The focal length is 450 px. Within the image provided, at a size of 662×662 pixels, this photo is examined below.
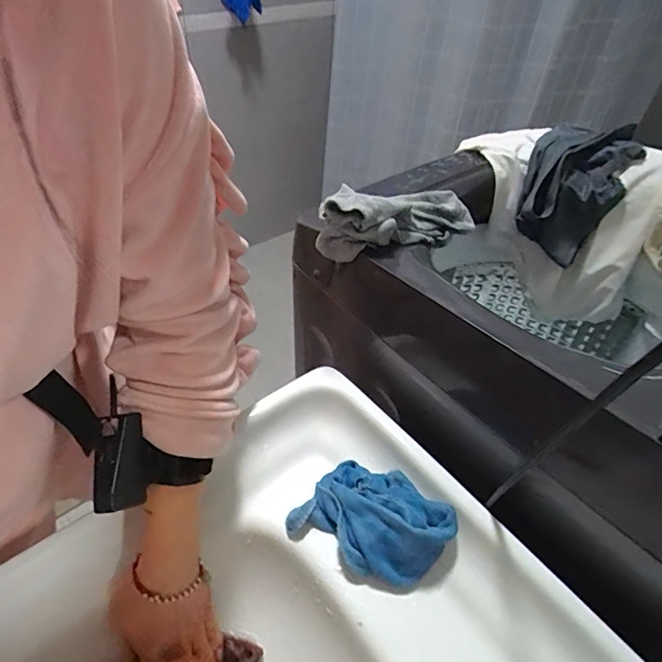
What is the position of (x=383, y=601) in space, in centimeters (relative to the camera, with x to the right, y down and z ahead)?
(4.6, 23.7, 40.4)

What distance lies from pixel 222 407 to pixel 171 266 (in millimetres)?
132

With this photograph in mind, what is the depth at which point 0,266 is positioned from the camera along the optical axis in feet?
0.728

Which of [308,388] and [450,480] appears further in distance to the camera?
[308,388]

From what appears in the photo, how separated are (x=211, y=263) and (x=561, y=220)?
22.54 inches

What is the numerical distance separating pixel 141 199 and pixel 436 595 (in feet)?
1.298

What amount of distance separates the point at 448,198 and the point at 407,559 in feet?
1.332

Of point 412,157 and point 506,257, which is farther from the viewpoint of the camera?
point 412,157

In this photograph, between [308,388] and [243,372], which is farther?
[308,388]

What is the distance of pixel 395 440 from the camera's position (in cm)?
47.5

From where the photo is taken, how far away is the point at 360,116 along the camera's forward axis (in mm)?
1424

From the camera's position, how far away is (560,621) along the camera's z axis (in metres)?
0.371

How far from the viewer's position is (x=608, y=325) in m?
0.817

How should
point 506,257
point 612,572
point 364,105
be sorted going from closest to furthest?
point 612,572 < point 506,257 < point 364,105

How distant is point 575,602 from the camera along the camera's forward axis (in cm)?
37.2

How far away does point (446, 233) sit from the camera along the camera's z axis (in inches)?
21.83

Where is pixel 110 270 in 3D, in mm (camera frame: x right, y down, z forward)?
(-142, -39, 289)

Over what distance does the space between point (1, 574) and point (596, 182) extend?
2.792 feet

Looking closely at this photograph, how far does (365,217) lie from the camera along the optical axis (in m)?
0.455

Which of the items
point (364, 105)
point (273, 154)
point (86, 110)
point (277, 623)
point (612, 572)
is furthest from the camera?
point (273, 154)

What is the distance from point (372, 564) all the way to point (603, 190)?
614 mm

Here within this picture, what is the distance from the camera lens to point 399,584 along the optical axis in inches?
15.95

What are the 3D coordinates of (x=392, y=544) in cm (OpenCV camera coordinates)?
(5.4, 18.7, 40.2)
